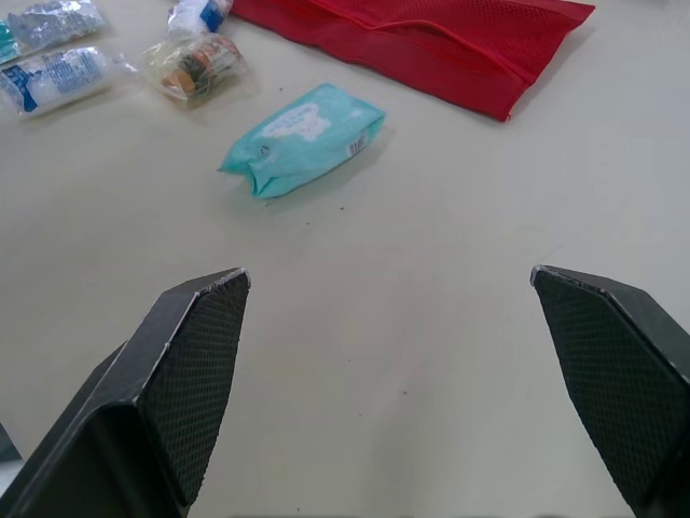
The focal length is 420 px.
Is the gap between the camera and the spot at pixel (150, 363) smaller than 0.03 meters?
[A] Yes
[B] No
B
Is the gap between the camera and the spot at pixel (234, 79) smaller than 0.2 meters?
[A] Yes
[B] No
B
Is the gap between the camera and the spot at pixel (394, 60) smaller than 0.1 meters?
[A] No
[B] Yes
A
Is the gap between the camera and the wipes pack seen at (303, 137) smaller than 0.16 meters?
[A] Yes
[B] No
B
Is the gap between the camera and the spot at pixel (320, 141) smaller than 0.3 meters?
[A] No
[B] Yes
B
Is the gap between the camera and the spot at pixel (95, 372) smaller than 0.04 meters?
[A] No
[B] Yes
A
